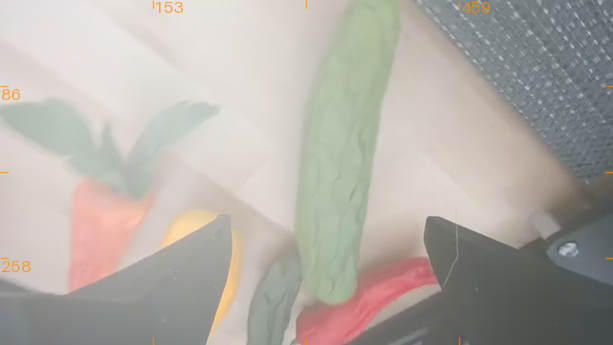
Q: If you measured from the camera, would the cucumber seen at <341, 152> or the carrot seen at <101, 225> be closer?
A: the cucumber
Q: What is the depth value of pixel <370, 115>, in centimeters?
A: 12.3 cm
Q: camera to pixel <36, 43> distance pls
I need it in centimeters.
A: 14.1 cm
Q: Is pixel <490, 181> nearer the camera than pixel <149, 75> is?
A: nope
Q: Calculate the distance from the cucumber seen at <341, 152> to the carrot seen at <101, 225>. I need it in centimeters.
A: 12.6 cm
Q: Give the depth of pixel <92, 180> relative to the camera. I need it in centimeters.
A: 15.0 cm
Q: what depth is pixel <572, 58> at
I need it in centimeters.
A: 13.2 cm
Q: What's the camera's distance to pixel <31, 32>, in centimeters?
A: 13.8 cm
